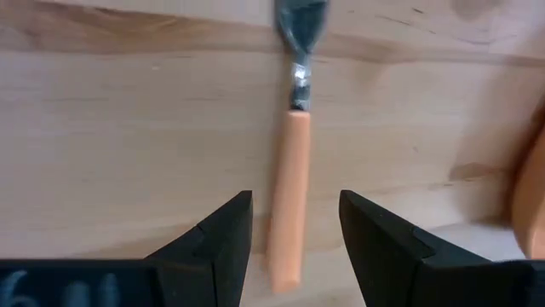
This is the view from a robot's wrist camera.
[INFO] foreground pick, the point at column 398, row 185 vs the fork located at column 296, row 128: The fork located at column 296, row 128.
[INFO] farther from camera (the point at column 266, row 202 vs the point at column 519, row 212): The point at column 519, row 212.
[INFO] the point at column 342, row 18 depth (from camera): 124 millimetres.
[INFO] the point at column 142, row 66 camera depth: 105 millimetres.
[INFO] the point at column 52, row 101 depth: 100 millimetres.
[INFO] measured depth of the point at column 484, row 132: 196 millimetres.
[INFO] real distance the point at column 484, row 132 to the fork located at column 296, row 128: 153 millimetres.
